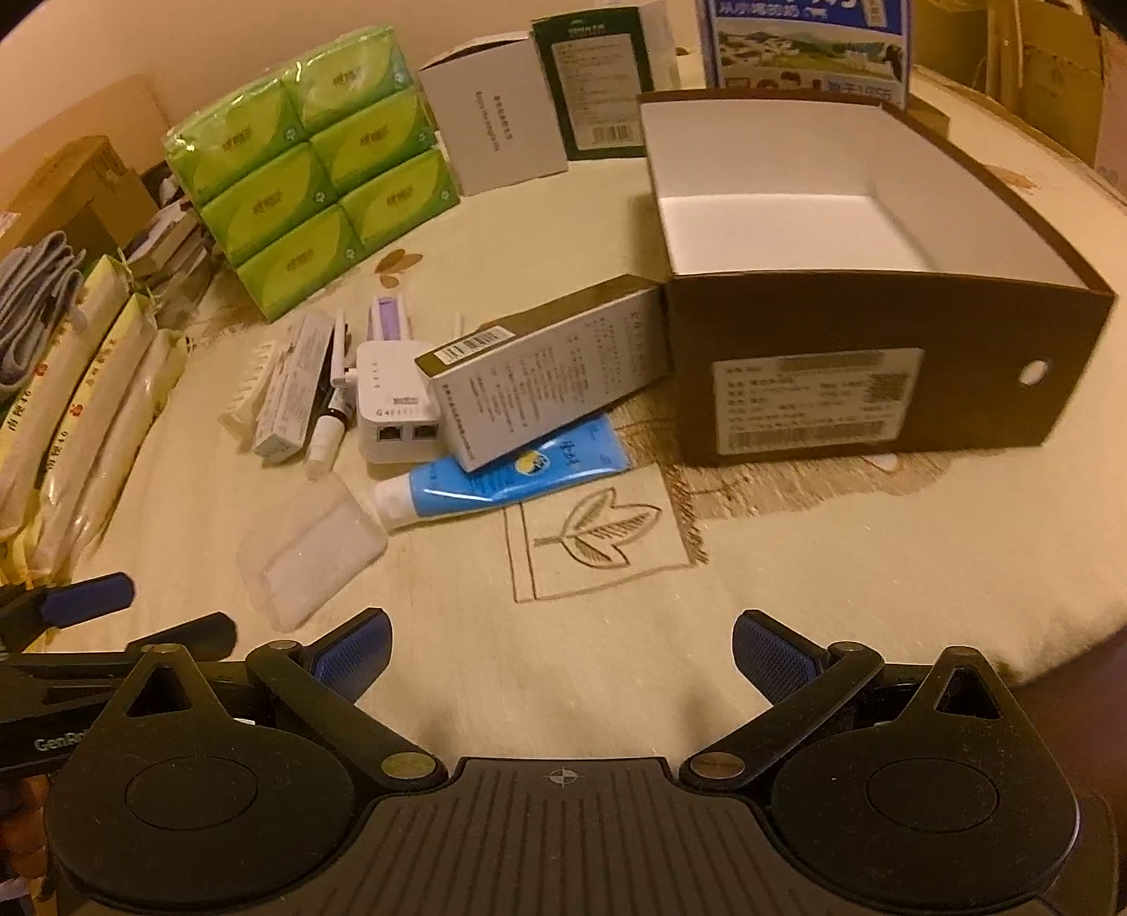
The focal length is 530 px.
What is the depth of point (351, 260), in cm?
51.7
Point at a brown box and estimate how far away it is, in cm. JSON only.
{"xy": [866, 294], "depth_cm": 17.5}
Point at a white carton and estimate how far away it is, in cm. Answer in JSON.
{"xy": [487, 90], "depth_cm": 46.0}
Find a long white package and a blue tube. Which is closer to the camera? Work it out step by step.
Long white package: pixel (162, 367), depth ≈ 48.1 cm
Blue tube: pixel (581, 453), depth ≈ 29.5 cm
Compare the depths: 29.5 < 48.1
Closer to the camera: blue tube
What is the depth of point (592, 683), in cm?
22.5
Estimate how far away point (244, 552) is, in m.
0.313
